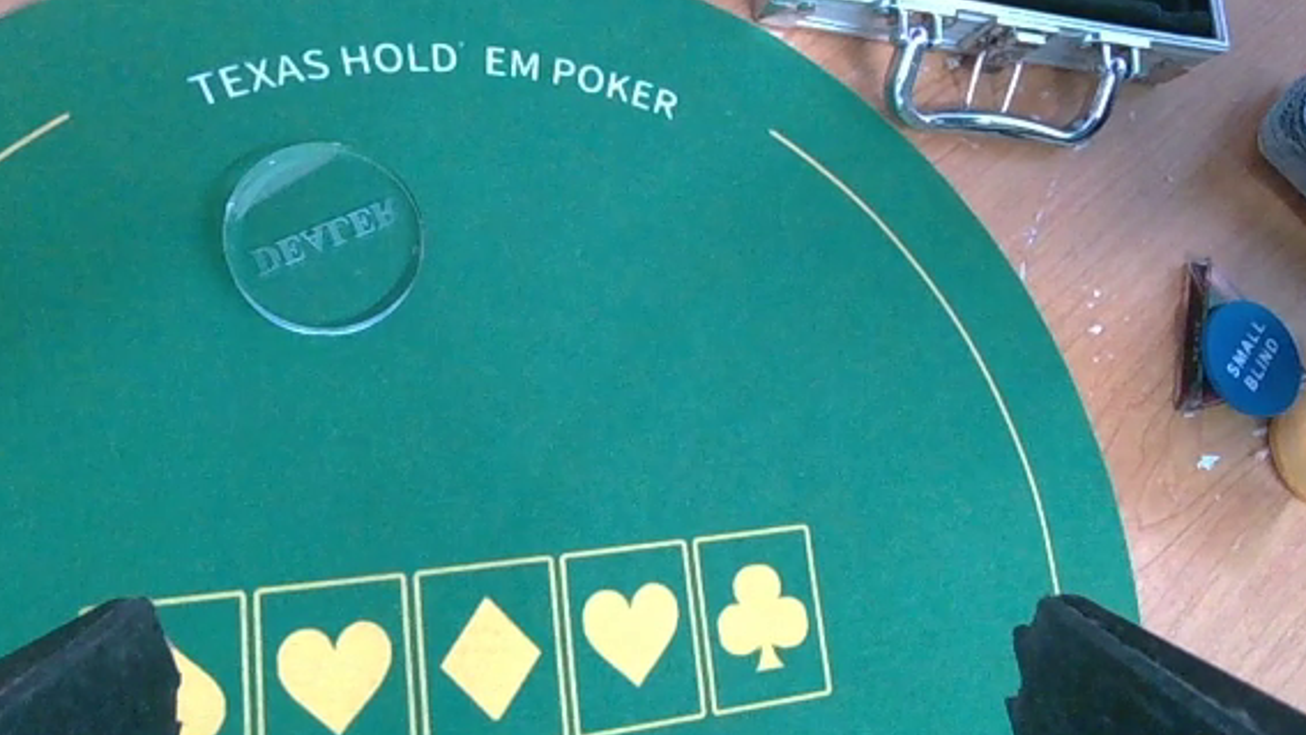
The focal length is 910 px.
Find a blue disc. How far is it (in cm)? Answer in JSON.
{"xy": [1254, 362], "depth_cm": 36.2}
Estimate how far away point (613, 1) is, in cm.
33.2
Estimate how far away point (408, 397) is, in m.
0.280
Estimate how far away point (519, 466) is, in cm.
28.5
